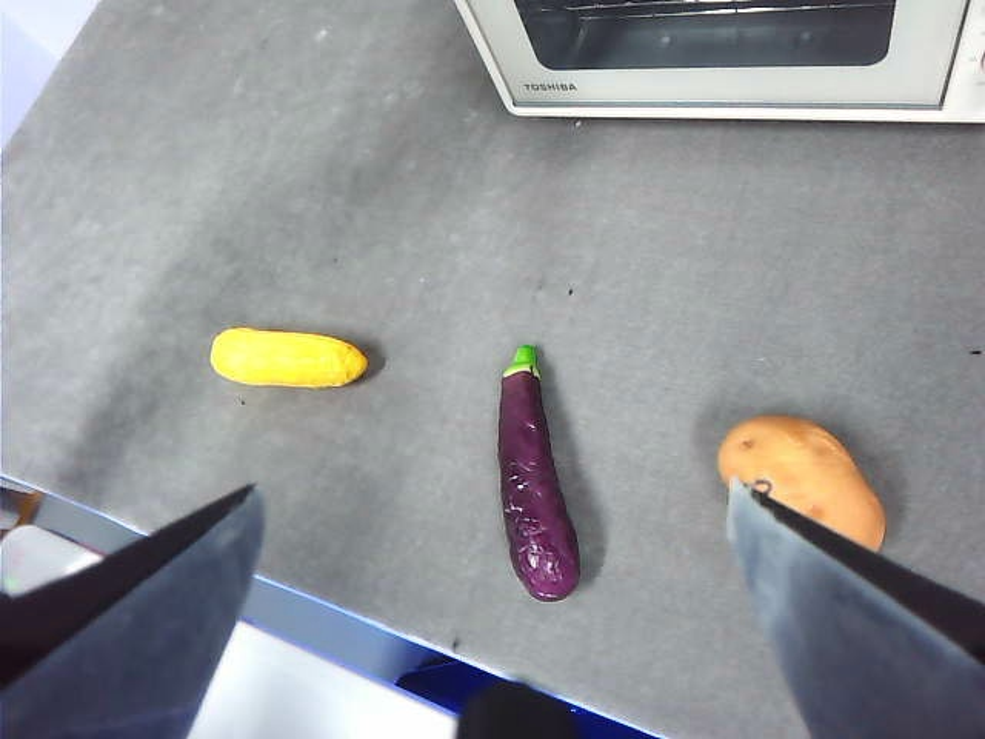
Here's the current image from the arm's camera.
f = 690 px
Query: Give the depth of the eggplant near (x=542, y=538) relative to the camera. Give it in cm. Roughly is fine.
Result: Somewhere near 39 cm.
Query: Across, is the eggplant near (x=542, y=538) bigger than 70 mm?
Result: No
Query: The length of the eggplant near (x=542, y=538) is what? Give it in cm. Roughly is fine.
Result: 15 cm, roughly.
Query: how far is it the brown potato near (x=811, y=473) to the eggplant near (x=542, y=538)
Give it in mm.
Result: approx 147 mm
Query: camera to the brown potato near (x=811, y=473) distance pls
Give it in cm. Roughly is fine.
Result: 35 cm.
